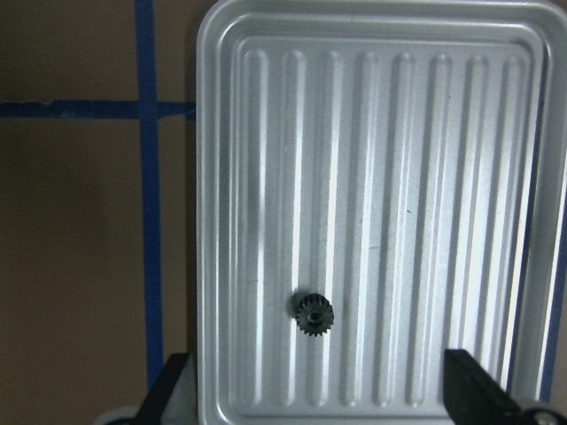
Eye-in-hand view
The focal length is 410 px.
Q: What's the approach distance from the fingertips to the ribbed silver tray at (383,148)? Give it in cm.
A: 8.0 centimeters
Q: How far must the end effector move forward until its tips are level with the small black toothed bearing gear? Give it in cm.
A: 7.6 centimeters
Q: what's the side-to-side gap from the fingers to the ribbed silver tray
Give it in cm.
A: right 4.3 centimeters
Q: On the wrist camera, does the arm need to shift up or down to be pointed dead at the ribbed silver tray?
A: up
